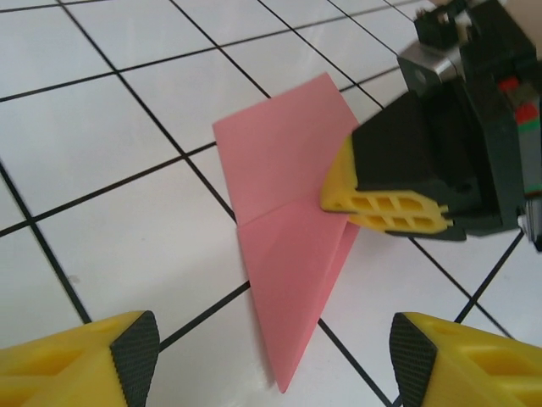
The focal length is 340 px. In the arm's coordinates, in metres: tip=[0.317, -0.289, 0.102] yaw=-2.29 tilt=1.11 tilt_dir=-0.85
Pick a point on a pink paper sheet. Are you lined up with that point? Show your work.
Pink paper sheet: pixel (279, 146)
Where the gripper would land if lowered vertically: (226, 379)
Error right in the picture ≈ 0.028 m
Error up in the picture ≈ 0.164 m
Picture right, in the arm's axes = (cos(yaw), sin(yaw)) = (cos(-2.29), sin(-2.29)) = (-0.659, -0.752)
Picture up, in the arm's axes = (-sin(yaw), cos(yaw)) = (0.752, -0.659)
Move = error right × picture right + error up × picture up = 0.028 × (-0.659, -0.752) + 0.164 × (0.752, -0.659) = (0.105, -0.129) m
New position = tip + move = (0.317, -0.289) + (0.105, -0.129) = (0.422, -0.418) m
Length of the move = √(0.105² + (-0.129)²) = 0.166 m
Lined up (within 0.02 m)? 0.166 ≥ 0.02, so no
